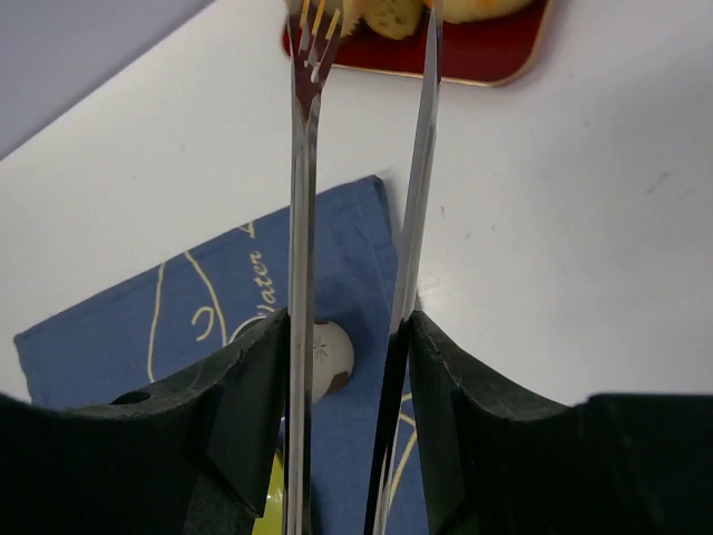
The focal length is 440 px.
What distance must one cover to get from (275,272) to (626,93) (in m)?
0.263

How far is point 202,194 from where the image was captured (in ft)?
1.204

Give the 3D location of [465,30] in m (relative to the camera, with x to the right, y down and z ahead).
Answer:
(0.067, -0.157, 0.291)

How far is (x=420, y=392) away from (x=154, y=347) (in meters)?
0.343

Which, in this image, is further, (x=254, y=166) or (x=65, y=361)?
(x=65, y=361)

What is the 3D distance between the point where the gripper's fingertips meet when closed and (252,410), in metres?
0.058

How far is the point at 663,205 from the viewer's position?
0.842ft

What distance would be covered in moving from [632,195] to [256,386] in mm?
256

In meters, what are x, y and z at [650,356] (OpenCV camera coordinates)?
(0.172, 0.055, 0.261)

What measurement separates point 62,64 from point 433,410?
1.651 feet

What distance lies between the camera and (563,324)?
27.7 cm

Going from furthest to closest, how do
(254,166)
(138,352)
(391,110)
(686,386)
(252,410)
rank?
(138,352), (254,166), (391,110), (686,386), (252,410)

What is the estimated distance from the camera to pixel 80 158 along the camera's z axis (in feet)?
1.360

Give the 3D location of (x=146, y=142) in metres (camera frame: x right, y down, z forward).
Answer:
(-0.195, -0.110, 0.387)

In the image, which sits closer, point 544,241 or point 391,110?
point 544,241

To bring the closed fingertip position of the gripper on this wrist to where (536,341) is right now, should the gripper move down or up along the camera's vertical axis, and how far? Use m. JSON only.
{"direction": "down", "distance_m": 0.031}

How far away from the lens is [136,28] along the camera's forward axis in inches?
15.24

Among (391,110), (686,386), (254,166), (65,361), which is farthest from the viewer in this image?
(65,361)

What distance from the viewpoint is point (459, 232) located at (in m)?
0.297

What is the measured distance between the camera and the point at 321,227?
1.078ft

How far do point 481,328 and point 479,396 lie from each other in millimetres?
227

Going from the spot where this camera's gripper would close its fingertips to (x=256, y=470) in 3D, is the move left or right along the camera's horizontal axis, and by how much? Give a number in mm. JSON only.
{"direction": "left", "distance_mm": 20}

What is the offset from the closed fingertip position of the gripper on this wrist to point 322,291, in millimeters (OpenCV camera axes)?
(-27, 1, 180)

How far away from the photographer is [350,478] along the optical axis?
326mm

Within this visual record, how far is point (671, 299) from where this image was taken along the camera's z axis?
257 mm

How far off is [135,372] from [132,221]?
0.138 meters

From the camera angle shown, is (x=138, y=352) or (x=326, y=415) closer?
(x=326, y=415)
